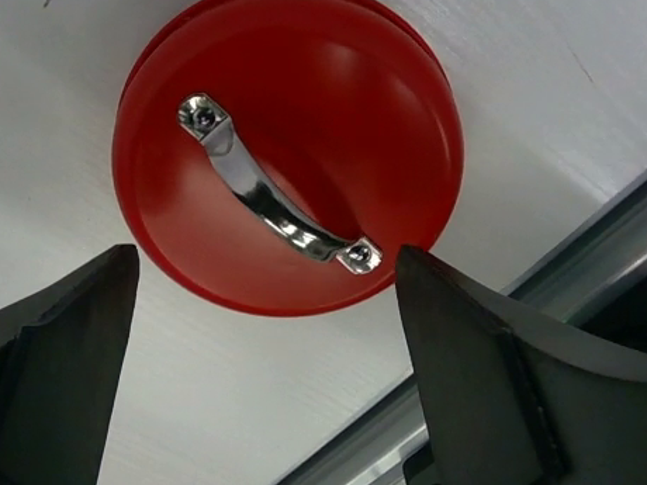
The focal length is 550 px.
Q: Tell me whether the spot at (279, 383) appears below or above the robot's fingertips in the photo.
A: below
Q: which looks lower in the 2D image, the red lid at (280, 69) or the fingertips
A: the fingertips
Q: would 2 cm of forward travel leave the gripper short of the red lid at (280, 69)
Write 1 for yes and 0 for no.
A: 1
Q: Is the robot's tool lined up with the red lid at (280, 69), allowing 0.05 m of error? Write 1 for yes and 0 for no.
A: 1
